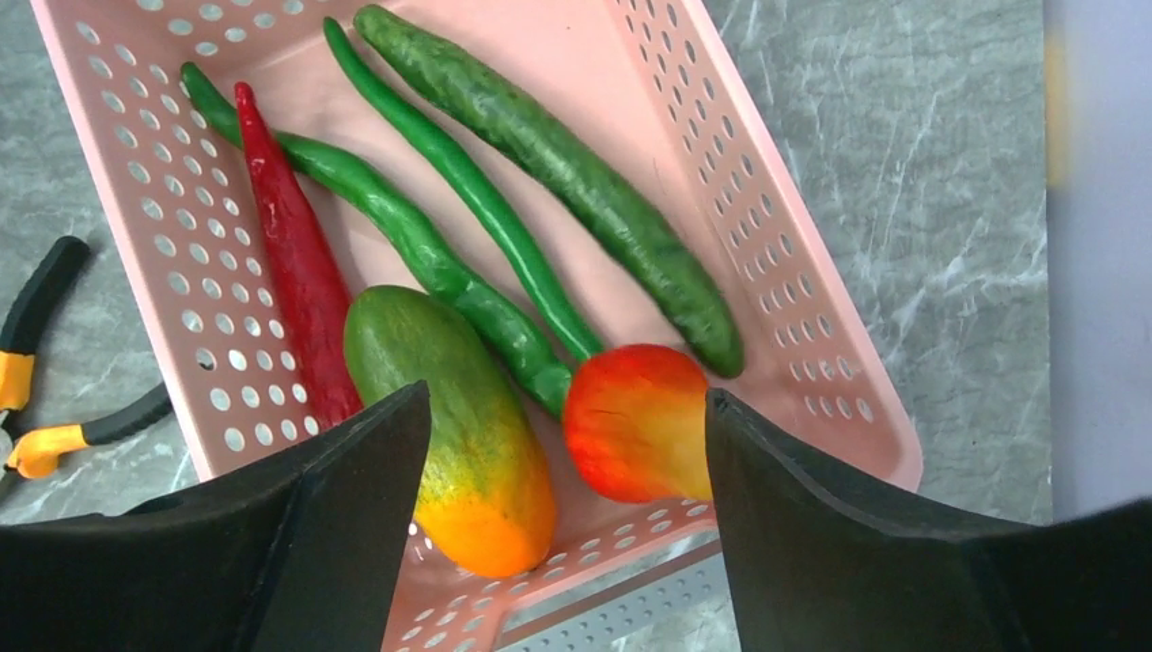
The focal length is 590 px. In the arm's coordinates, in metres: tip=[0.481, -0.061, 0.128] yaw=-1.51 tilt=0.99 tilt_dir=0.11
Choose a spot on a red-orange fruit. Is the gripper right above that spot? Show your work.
Red-orange fruit: pixel (639, 421)
Going straight down, the gripper lands at: (582, 396)
Error right in the picture ≈ 0.020 m
Error up in the picture ≈ -0.008 m
Picture right, in the arm's axes = (cos(yaw), sin(yaw)) = (cos(-1.51), sin(-1.51)) = (0.061, -0.998)
Picture up, in the arm's axes = (-sin(yaw), cos(yaw)) = (0.998, 0.061)
Move = error right × picture right + error up × picture up = 0.020 × (0.061, -0.998) + (-0.008) × (0.998, 0.061) = (-0.007, -0.020) m
New position = tip + move = (0.481, -0.061) + (-0.007, -0.020) = (0.474, -0.081) m
Length of the move = √((-0.007)² + (-0.020)²) = 0.021 m
Lined up (within 0.02 m)? 0.021 ≥ 0.02, so no
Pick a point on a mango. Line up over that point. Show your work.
Mango: pixel (470, 436)
Going straight down, the gripper lands at: (582, 396)
Error right in the picture ≈ -0.038 m
Error up in the picture ≈ -0.014 m
Picture right, in the arm's axes = (cos(yaw), sin(yaw)) = (cos(-1.51), sin(-1.51)) = (0.061, -0.998)
Picture up, in the arm's axes = (-sin(yaw), cos(yaw)) = (0.998, 0.061)
Move = error right × picture right + error up × picture up = -0.038 × (0.061, -0.998) + (-0.014) × (0.998, 0.061) = (-0.016, 0.037) m
New position = tip + move = (0.481, -0.061) + (-0.016, 0.037) = (0.465, -0.024) m
Length of the move = √((-0.016)² + 0.037²) = 0.040 m
Lined up before moving (within 0.02 m)? 0.040 ≥ 0.02, so no
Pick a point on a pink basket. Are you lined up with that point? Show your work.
Pink basket: pixel (761, 245)
Going straight down, the gripper lands at: (582, 396)
Error right in the picture ≈ 0.065 m
Error up in the picture ≈ 0.055 m
Picture right, in the arm's axes = (cos(yaw), sin(yaw)) = (cos(-1.51), sin(-1.51)) = (0.061, -0.998)
Picture up, in the arm's axes = (-sin(yaw), cos(yaw)) = (0.998, 0.061)
Move = error right × picture right + error up × picture up = 0.065 × (0.061, -0.998) + 0.055 × (0.998, 0.061) = (0.059, -0.062) m
New position = tip + move = (0.481, -0.061) + (0.059, -0.062) = (0.540, -0.123) m
Length of the move = √(0.059² + (-0.062)²) = 0.086 m
Lined up (within 0.02 m)? 0.086 ≥ 0.02, so no
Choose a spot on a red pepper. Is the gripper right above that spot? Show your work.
Red pepper: pixel (299, 272)
Going straight down, the gripper lands at: (582, 396)
Error right in the picture ≈ -0.125 m
Error up in the picture ≈ 0.053 m
Picture right, in the arm's axes = (cos(yaw), sin(yaw)) = (cos(-1.51), sin(-1.51)) = (0.061, -0.998)
Picture up, in the arm's axes = (-sin(yaw), cos(yaw)) = (0.998, 0.061)
Move = error right × picture right + error up × picture up = -0.125 × (0.061, -0.998) + 0.053 × (0.998, 0.061) = (0.045, 0.128) m
New position = tip + move = (0.481, -0.061) + (0.045, 0.128) = (0.526, 0.067) m
Length of the move = √(0.045² + 0.128²) = 0.136 m
Lined up (within 0.02 m)? 0.136 ≥ 0.02, so no
